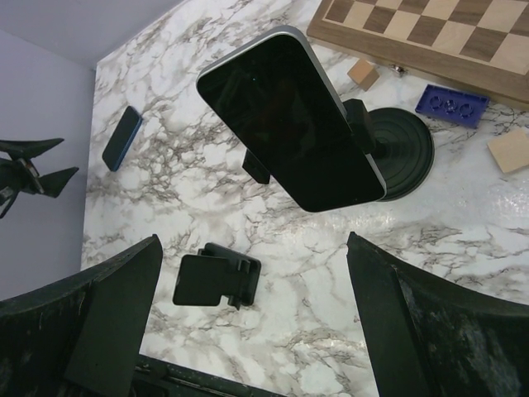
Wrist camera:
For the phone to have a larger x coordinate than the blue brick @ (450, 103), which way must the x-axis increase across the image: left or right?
Left
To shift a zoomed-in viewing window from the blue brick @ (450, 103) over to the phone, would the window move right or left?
Left
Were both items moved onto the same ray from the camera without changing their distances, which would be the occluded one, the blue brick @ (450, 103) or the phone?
The blue brick
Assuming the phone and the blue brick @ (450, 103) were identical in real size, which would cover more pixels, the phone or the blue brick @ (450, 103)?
The phone
